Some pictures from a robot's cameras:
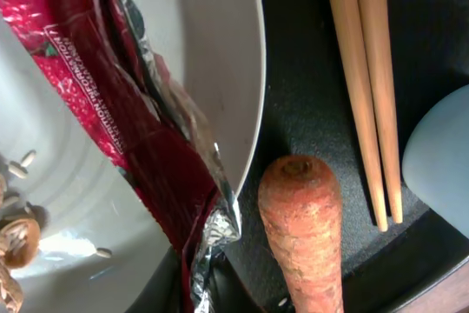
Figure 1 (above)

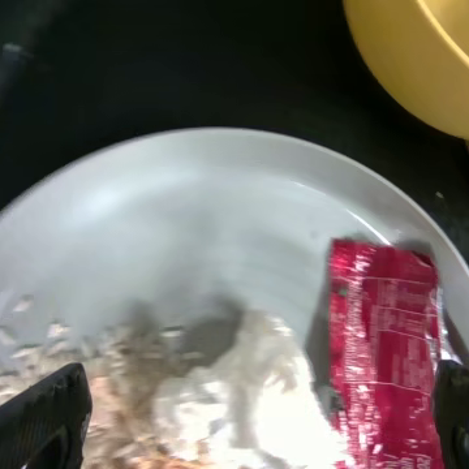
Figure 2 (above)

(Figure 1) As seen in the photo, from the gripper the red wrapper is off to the left.
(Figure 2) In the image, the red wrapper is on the right.
